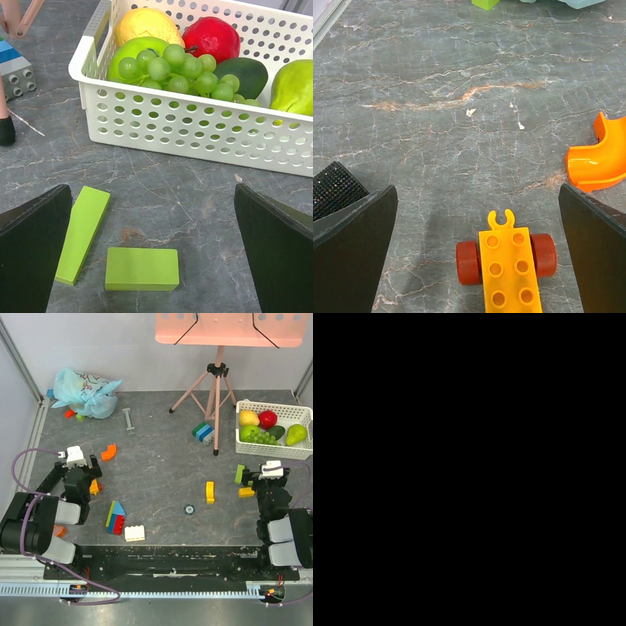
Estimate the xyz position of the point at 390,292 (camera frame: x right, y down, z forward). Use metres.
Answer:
(-0.052, 0.090, 0.188)

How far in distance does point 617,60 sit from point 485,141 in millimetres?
165

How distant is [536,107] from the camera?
0.256 metres

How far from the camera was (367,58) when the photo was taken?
0.296 m

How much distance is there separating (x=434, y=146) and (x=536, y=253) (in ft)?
0.394

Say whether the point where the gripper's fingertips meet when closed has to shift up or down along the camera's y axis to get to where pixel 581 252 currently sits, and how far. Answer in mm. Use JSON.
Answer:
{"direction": "down", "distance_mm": 21}

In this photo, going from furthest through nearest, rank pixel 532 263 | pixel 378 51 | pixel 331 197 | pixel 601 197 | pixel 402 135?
pixel 378 51
pixel 402 135
pixel 601 197
pixel 331 197
pixel 532 263

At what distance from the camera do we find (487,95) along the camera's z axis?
0.266 m

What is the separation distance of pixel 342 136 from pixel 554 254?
197 mm

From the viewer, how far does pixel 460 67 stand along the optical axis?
285mm

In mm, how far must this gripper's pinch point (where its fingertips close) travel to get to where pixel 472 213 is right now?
67

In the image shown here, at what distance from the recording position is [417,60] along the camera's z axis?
0.292 meters

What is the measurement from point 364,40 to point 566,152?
0.243 metres

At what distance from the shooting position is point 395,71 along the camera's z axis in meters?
0.286

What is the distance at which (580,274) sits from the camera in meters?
0.117

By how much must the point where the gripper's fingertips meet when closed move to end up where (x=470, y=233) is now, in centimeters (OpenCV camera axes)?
(-0.4, 3.7, 5.6)

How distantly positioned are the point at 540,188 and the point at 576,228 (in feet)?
0.319

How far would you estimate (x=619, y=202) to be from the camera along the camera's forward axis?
0.209 meters

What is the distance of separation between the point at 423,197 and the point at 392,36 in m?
0.193

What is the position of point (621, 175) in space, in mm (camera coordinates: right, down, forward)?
(110, 14, 199)

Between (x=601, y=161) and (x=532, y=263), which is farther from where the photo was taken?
(x=601, y=161)

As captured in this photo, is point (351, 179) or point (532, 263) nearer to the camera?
point (532, 263)

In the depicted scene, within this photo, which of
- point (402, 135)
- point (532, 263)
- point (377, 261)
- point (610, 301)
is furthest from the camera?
point (402, 135)

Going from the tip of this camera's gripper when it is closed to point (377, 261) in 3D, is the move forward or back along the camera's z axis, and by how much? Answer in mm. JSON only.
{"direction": "back", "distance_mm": 27}

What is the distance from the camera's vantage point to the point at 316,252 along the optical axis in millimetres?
77

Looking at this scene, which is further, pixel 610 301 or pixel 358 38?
pixel 358 38

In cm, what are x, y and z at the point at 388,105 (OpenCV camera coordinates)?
(-7.5, -4.7, 26.5)
